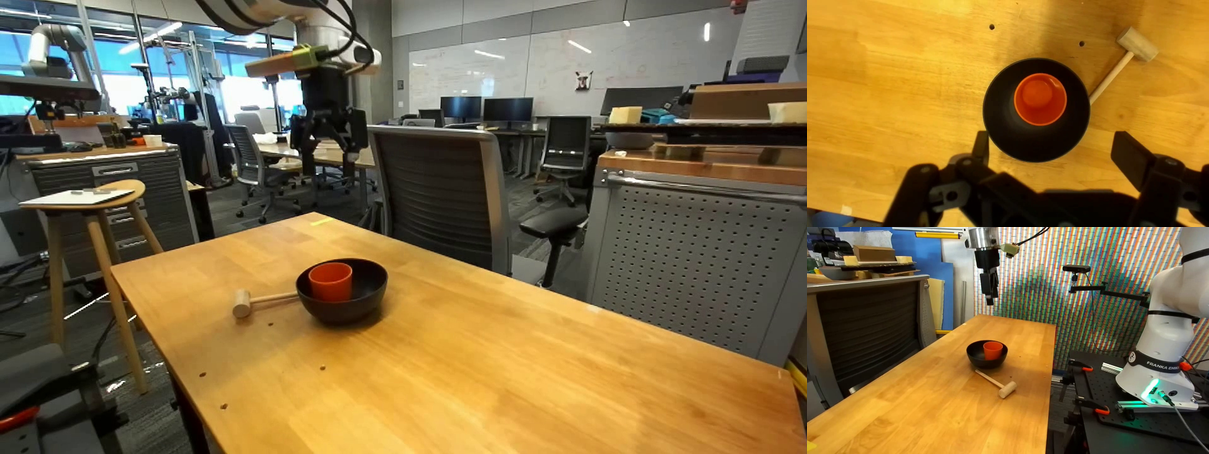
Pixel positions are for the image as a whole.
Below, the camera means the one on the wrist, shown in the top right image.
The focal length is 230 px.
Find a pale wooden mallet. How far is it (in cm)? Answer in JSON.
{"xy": [1138, 43], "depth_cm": 36.9}
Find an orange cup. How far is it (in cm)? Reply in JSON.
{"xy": [1037, 94], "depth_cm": 42.7}
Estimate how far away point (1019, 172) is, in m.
0.47
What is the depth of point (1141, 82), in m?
0.41
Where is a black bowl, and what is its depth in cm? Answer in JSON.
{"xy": [1026, 142], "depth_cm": 43.0}
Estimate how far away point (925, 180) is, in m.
0.10
